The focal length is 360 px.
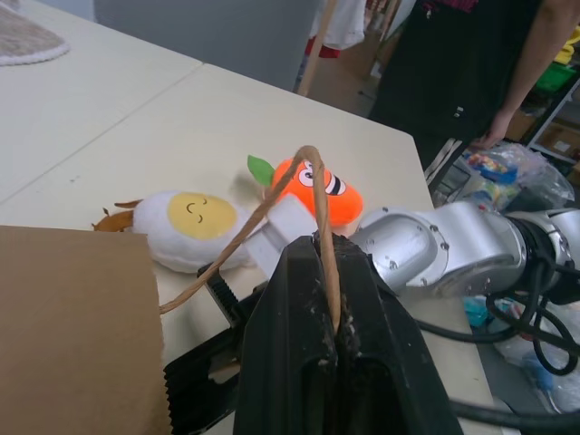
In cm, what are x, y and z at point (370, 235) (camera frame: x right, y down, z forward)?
(4.8, 1.2, 22.1)

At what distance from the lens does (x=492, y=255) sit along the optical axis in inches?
9.00

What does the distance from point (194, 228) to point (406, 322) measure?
21.5 cm

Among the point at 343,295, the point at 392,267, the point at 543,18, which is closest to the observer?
the point at 343,295

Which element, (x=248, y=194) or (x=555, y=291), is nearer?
(x=555, y=291)

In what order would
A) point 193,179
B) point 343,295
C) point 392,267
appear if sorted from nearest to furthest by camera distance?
point 343,295
point 392,267
point 193,179

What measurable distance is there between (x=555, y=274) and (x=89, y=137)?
1.442 feet

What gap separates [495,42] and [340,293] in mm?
1057

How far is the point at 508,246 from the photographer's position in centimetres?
23.8

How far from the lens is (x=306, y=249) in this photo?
0.253ft

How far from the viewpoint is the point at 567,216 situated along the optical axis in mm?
272

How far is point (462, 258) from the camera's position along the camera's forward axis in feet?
0.741

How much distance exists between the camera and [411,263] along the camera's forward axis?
215 millimetres

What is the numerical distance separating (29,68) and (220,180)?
30.0 cm

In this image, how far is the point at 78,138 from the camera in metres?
0.369

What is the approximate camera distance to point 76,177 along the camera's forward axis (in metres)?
0.324

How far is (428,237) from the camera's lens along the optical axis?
224mm

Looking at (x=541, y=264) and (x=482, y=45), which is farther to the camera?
(x=482, y=45)

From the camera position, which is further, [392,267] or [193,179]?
[193,179]

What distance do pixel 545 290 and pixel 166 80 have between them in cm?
53.8

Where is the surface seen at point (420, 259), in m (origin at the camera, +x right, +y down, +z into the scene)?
(0.078, 0.027, 0.217)

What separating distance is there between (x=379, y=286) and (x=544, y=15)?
3.500 ft

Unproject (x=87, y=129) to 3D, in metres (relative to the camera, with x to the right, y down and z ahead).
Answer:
(-0.223, -0.095, 0.386)
